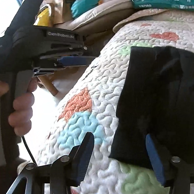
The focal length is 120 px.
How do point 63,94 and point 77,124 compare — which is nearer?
point 77,124

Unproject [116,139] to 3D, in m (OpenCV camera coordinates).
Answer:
(0.027, 0.063, 0.170)

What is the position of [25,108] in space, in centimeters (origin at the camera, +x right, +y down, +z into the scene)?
(-8.5, 1.2, 12.9)

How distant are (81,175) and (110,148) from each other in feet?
0.348

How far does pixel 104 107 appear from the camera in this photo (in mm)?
231

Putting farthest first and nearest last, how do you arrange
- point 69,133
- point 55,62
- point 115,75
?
point 115,75 > point 69,133 > point 55,62

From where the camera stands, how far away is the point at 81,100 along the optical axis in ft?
0.894

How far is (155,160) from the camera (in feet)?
0.247

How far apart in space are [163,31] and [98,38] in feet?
3.529

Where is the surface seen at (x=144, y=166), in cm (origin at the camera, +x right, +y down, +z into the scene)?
(6.1, 9.5, 13.9)

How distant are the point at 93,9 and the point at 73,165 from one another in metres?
0.663

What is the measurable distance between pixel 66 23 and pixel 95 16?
25.9cm

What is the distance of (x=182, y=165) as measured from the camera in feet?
0.180

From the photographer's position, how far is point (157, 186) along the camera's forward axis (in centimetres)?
11.5

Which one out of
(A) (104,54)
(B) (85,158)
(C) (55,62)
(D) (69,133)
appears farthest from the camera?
(A) (104,54)

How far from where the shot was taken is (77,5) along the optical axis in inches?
21.99

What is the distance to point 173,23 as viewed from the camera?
35.0cm

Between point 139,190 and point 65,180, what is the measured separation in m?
0.122

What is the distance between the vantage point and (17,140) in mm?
116

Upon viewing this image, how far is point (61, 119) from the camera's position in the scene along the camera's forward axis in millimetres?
265

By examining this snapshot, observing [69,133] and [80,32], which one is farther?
[80,32]

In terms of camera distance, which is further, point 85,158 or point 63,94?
point 63,94

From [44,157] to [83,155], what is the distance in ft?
0.591
